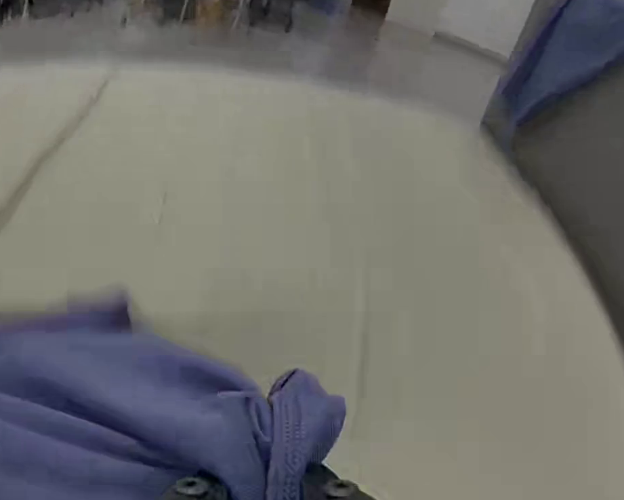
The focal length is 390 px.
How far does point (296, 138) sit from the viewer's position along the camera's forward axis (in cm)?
65.8

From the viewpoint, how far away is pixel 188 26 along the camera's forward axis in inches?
124.15

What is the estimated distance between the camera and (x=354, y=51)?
3598 mm

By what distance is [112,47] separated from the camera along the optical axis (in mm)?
2432

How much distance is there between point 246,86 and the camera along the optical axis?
810 mm

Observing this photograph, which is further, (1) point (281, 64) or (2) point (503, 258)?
(1) point (281, 64)

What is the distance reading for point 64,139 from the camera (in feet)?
1.705

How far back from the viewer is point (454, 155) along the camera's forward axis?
79.4 centimetres

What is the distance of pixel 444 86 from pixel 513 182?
3317 mm

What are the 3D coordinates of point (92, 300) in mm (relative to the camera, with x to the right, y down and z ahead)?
(-210, 43, 327)

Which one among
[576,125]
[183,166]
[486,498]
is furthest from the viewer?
[576,125]

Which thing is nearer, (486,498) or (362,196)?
(486,498)

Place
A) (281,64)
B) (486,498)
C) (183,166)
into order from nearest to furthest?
(486,498) < (183,166) < (281,64)

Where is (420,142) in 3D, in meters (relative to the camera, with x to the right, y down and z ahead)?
(0.232, -0.233, 0.795)

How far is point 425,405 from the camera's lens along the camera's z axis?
335 millimetres

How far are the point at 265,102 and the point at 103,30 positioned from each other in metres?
3.147

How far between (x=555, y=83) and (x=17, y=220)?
0.930 m

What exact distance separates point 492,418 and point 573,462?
0.125 metres

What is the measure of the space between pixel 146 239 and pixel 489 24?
25.314ft

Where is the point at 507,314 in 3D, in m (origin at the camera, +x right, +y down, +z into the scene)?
(0.257, 0.075, 0.461)

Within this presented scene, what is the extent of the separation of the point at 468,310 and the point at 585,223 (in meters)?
0.374

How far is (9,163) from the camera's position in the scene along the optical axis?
45.1 centimetres

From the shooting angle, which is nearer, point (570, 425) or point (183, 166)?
point (570, 425)
